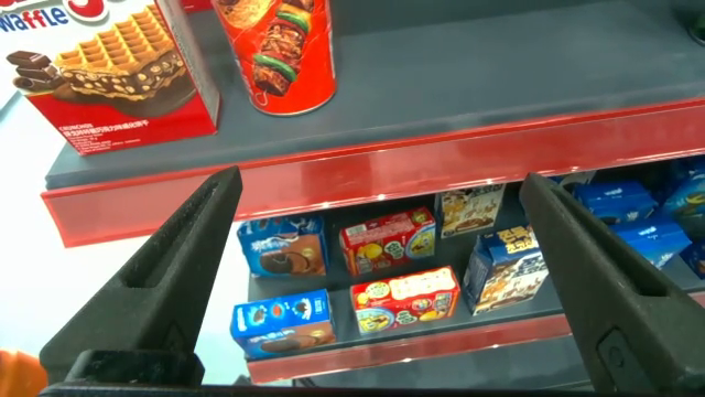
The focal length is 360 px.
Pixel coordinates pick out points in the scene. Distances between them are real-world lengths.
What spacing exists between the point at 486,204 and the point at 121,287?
1.934 feet

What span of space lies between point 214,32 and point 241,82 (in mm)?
95

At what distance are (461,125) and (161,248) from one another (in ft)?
0.659

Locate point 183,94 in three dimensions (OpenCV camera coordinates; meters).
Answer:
(-0.104, -0.067, 0.219)

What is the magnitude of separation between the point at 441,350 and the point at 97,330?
0.557m

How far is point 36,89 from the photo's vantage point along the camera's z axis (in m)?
0.198

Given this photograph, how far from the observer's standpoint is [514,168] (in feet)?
0.805

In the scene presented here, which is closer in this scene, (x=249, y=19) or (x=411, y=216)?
(x=249, y=19)

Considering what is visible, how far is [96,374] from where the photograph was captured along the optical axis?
61 mm

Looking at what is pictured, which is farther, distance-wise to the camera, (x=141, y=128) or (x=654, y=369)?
(x=141, y=128)

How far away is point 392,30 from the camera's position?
32.0 centimetres

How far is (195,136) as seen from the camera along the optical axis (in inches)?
9.57

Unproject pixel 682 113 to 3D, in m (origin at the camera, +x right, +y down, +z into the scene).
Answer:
(0.216, -0.059, 0.235)

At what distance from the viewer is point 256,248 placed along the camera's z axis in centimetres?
58.2

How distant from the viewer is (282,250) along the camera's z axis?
58.2 cm

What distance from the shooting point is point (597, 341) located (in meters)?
0.086

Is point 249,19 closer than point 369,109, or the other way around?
point 249,19

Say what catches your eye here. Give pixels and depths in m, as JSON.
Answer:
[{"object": "red can", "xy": [280, 55], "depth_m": 0.219}, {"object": "waffle box", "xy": [110, 61], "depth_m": 0.193}]
